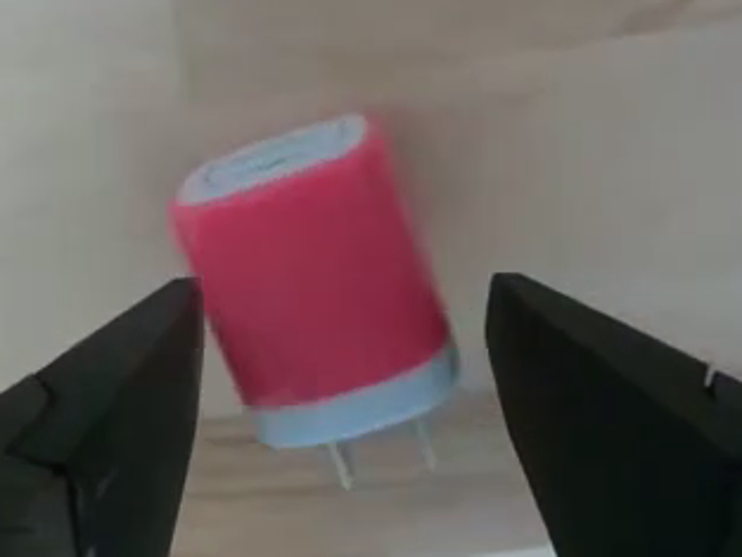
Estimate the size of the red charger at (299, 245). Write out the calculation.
Real size ≈ 4.1 cm
Edges: (265, 141), (364, 438)
Size in the image = √((364 - 265)² + (438 - 141)²) = 313 px
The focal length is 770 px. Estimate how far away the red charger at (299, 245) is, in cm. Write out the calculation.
Distance from the camera = focal length · real size / size in the image = 770 · 4.1 / 313 = 10.1 cm
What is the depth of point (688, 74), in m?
0.110
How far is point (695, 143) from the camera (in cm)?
11.3
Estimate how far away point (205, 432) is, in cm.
12.8
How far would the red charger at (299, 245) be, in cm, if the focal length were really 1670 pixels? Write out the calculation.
Distance from the camera = focal length · real size / size in the image = 1670 · 4.1 / 313 = 21.9 cm
